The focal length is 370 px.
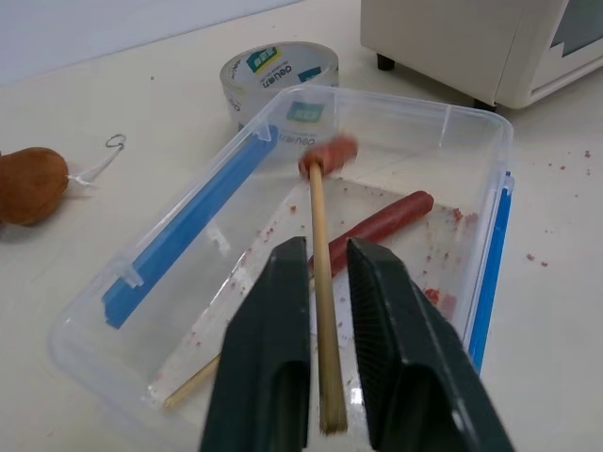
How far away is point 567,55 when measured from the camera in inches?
10.16

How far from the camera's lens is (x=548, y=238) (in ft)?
0.690

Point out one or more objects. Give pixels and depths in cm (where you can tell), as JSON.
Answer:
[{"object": "short bright red sausage", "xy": [331, 153], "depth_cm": 19.0}, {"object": "wooden skewer", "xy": [318, 282], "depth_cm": 10.5}, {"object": "clear plastic box", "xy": [471, 123]}]

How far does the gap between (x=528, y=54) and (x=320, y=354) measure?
0.880ft

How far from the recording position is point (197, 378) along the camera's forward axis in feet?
0.575

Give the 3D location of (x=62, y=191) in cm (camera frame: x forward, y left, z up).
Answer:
(28.0, 17.6, 2.7)

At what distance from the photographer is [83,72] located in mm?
483

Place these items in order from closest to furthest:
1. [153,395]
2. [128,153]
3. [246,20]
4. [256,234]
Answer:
[153,395]
[256,234]
[128,153]
[246,20]

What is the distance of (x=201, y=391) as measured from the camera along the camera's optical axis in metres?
0.174

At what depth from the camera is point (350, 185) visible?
26.1cm

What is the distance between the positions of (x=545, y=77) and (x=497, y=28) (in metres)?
0.049

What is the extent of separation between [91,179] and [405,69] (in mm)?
315

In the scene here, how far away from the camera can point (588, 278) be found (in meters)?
0.189

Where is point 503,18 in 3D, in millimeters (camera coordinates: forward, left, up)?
(250, -141, 143)

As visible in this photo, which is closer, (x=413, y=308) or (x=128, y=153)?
(x=413, y=308)

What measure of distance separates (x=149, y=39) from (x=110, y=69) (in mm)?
64

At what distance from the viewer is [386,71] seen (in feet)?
1.247

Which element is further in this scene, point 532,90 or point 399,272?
point 532,90
